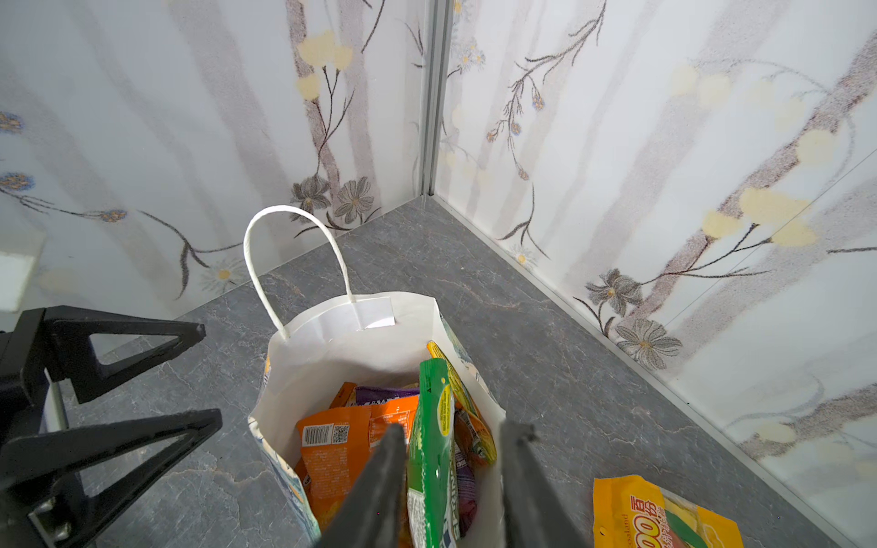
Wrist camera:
If you packed items into a bag while scanning the picture left to right, would the purple snack packet @ (370, 394) go in after the orange chip packet @ (644, 516)? No
Where would the orange chip packet @ (644, 516) land, top or bottom, once the image is given a quarter-turn counterclockwise? Top
With a depth crop keeping only points closer than some threshold, which of the green packet @ (430, 472) or the orange chip packet @ (644, 516) could be kept while the other is removed? The green packet
Rotating the picture 90 degrees counterclockwise, which would sit farther right, the orange chip packet @ (644, 516) or the purple snack packet @ (370, 394)? The orange chip packet
If the photo were read like a map with north at the top, which of the orange chip packet @ (644, 516) or the purple snack packet @ (370, 394) would be further north? The purple snack packet
